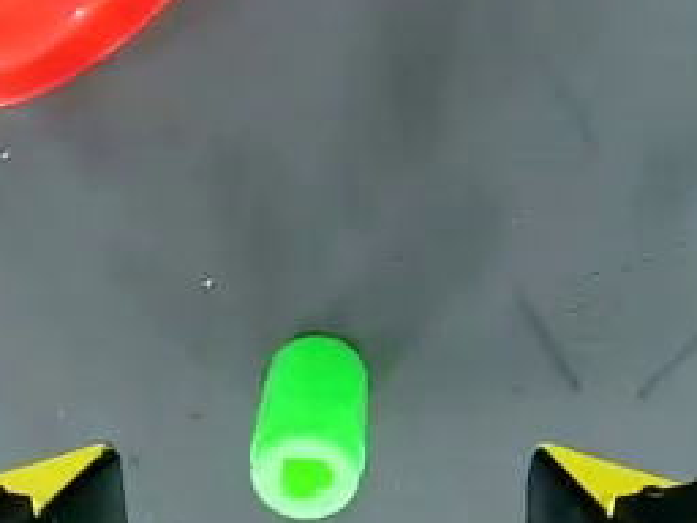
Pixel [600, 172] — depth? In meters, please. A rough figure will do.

~0.15 meters.

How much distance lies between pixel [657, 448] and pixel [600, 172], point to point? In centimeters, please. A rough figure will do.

~9 centimeters.

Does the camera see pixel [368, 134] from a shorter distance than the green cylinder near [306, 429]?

No.

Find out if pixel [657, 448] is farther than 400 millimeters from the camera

No.

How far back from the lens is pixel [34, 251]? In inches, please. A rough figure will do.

~6 inches.

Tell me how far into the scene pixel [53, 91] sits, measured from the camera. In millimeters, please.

~149 millimeters.

